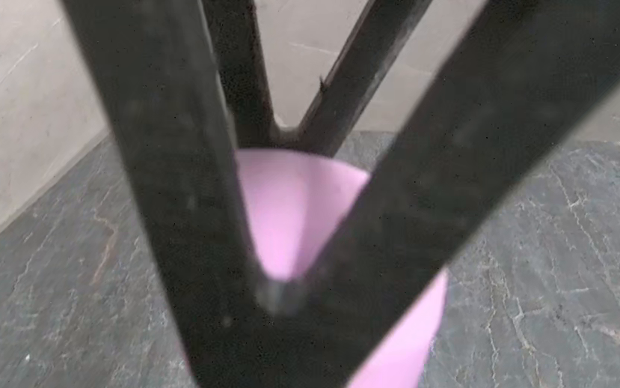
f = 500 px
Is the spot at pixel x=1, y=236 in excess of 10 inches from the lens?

yes

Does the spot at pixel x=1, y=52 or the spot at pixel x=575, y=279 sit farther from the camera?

the spot at pixel x=1, y=52

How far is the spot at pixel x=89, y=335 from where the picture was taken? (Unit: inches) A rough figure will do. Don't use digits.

seventeen inches

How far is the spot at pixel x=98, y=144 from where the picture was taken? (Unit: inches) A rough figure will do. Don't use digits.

twenty-seven inches

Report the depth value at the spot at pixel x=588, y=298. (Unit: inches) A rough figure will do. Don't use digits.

sixteen inches

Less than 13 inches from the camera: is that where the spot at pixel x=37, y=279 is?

no

